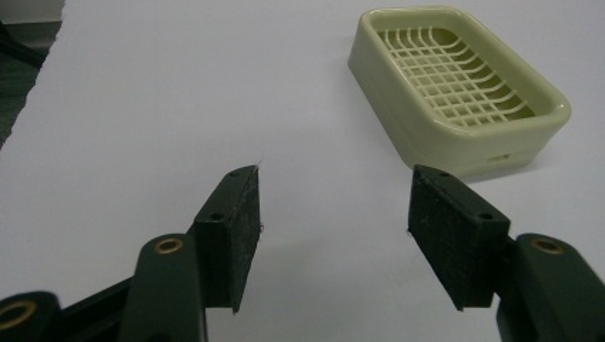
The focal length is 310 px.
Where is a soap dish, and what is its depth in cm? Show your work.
Location: (457, 86)
Endpoints: (360, 19), (525, 165)
Apparent span = √((525 - 360)² + (165 - 19)²) = 220 px
Actual span ≈ 13.1 cm
Distance = focal length · actual span / apparent span = 310 · 13.1 / 220 = 18.5 cm
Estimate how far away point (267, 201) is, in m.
0.15
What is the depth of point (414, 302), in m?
0.13
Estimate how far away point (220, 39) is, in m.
0.23
